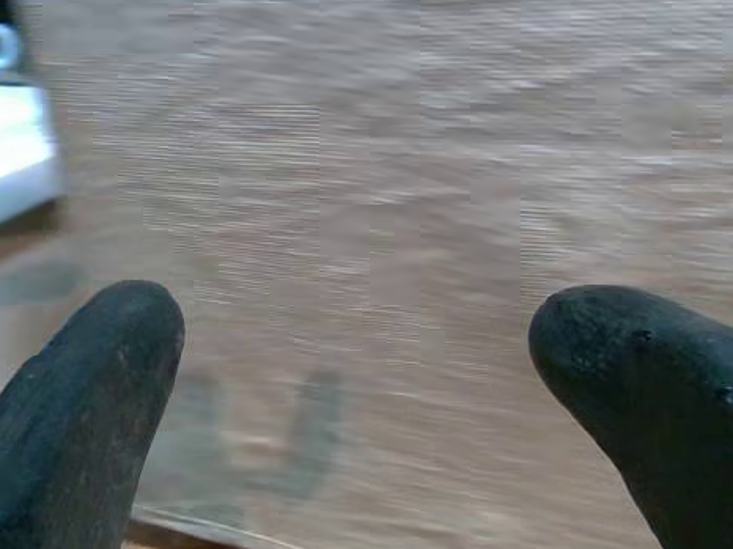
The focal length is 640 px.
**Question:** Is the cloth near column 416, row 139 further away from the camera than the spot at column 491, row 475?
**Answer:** no

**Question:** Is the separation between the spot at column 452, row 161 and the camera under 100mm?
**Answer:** no

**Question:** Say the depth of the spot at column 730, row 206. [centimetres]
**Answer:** 20.2

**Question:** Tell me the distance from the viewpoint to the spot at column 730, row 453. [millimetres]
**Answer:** 70

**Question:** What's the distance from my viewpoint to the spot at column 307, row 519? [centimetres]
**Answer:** 31.5

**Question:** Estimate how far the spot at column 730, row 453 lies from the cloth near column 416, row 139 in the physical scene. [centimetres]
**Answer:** 16.2

